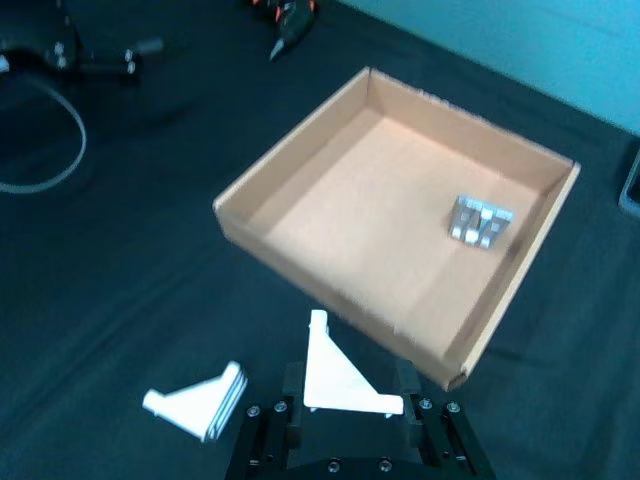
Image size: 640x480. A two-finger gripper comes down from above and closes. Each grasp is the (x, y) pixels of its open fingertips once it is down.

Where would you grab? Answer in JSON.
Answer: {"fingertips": [[433, 208], [512, 250]]}

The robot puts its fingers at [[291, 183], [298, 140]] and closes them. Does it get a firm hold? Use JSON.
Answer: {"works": false, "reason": "slips"}

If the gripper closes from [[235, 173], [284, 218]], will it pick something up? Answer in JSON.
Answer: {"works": false, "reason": "off_balance"}

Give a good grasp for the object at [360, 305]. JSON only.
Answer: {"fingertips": [[299, 309], [328, 276]]}

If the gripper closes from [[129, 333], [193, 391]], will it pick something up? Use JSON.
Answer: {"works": false, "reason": "finger_hits_object"}

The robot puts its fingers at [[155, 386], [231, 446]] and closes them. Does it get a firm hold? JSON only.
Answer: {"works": true}

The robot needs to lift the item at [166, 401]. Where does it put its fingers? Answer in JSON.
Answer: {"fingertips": [[209, 457], [210, 375]]}

